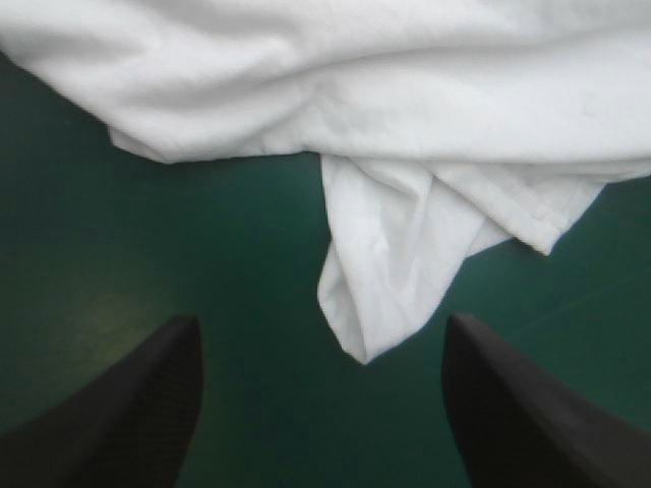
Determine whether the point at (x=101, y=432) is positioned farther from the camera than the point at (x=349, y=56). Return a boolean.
False
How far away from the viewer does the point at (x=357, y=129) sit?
~21.8 centimetres.
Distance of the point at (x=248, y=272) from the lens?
~22.6 centimetres.
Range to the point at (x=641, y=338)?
~23.8 centimetres.
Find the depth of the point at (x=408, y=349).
~23.4 centimetres.
